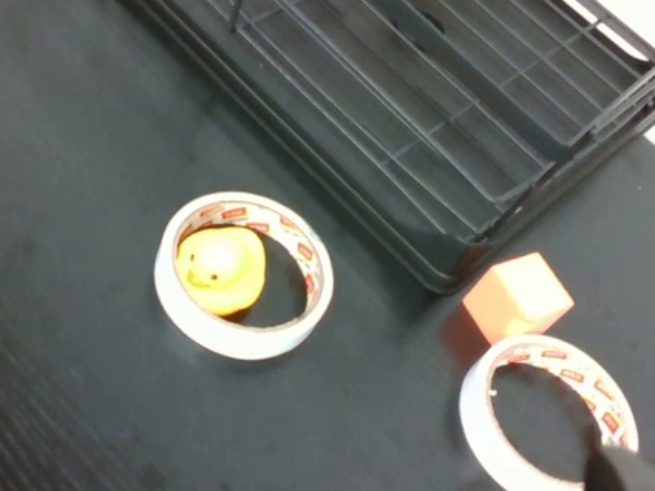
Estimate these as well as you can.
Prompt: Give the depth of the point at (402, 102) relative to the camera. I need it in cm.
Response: 60 centimetres

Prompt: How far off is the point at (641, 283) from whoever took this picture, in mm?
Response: 606 millimetres

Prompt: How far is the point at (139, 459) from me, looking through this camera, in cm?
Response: 42 centimetres

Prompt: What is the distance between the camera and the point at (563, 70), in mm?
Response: 685 millimetres

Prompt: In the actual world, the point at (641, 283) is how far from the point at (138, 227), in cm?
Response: 32 centimetres

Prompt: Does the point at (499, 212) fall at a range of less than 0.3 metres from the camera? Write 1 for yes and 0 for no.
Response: 0

